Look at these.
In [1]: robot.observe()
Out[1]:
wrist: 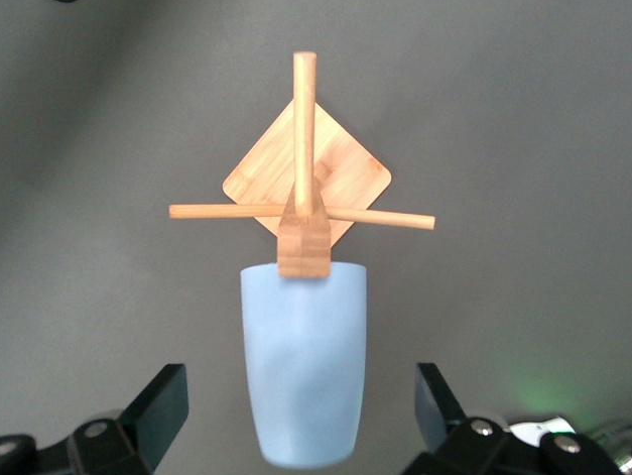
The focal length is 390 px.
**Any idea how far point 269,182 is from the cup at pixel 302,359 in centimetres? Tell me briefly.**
roughly 33.4 cm

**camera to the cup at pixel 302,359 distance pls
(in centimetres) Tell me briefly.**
Depth: 20.4 cm.

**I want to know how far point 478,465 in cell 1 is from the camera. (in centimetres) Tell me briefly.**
Around 8.9 cm.

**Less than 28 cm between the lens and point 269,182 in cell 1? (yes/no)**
no

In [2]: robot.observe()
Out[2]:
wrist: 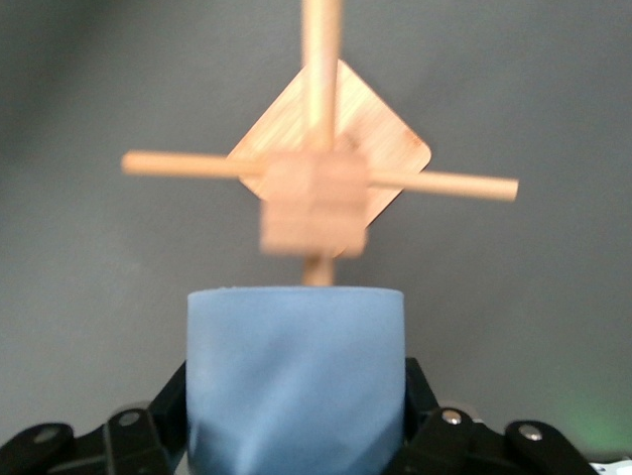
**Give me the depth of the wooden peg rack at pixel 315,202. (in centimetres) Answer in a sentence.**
The depth is 9.2 cm.

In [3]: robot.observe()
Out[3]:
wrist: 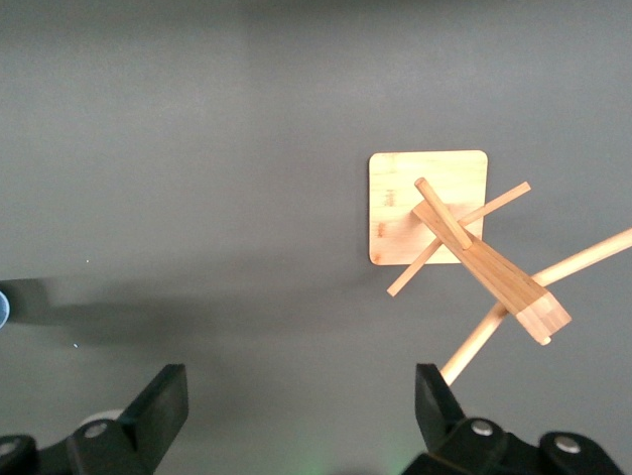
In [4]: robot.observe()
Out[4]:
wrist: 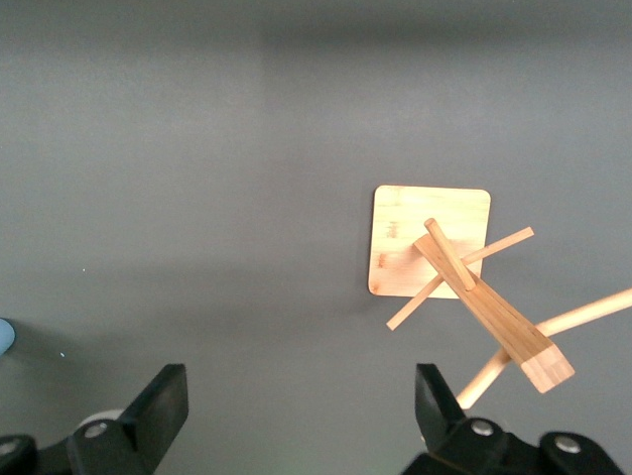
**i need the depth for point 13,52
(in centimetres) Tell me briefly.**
About 53.6 cm from the camera.

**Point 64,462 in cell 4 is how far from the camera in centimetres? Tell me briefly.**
Maybe 10.0 cm.

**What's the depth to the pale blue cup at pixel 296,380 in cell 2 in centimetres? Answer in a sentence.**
That's 9.9 cm.

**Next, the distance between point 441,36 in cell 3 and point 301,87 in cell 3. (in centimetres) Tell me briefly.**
roughly 19.4 cm

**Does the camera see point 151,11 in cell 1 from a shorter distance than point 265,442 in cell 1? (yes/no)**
no

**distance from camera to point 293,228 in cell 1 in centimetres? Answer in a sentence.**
It's roughly 18.1 cm from the lens.

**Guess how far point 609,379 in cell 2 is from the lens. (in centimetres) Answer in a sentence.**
It's 47.2 cm away.

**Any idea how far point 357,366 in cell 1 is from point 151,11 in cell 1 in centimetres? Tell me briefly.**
Close to 47.8 cm.

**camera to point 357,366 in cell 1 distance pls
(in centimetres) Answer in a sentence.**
That's 22.1 cm.

